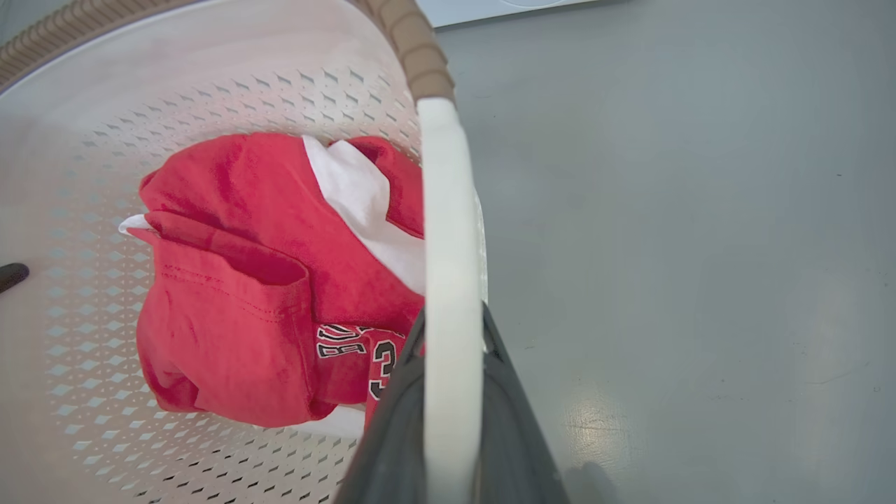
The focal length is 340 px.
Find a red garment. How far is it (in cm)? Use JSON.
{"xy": [262, 351], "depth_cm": 17.1}
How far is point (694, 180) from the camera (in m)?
0.209
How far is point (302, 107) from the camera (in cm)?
15.7
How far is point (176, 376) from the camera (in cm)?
19.2
